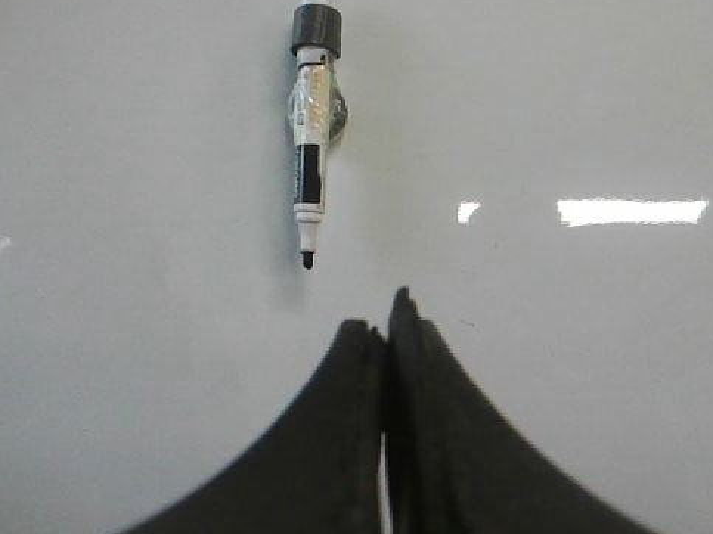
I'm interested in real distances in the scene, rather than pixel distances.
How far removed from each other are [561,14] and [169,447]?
11.58 inches

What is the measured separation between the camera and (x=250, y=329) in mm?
368

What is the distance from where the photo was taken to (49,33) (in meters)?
0.38

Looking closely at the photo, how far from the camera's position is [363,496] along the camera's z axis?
2.88 inches

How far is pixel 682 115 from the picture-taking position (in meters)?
0.35

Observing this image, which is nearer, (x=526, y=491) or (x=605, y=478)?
(x=526, y=491)

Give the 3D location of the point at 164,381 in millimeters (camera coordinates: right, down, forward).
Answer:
(-94, 56, 370)

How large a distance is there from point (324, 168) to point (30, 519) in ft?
0.73

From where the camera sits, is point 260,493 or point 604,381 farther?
point 604,381

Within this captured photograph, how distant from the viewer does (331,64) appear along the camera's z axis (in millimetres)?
346

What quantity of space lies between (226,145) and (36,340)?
0.439 ft

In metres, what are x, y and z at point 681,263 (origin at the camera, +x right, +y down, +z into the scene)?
(0.160, -0.002, 0.352)

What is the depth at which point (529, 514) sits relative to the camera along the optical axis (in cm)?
6.9

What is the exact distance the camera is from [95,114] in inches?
14.82

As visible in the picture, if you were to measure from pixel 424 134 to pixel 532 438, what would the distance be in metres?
0.16

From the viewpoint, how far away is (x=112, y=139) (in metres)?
0.38

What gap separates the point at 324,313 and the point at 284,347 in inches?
1.01

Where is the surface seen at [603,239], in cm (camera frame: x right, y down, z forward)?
(12.3, -1.4, 35.6)

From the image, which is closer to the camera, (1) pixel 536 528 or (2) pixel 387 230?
(1) pixel 536 528

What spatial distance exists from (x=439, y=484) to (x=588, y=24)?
0.34 m

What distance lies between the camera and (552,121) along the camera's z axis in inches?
14.19
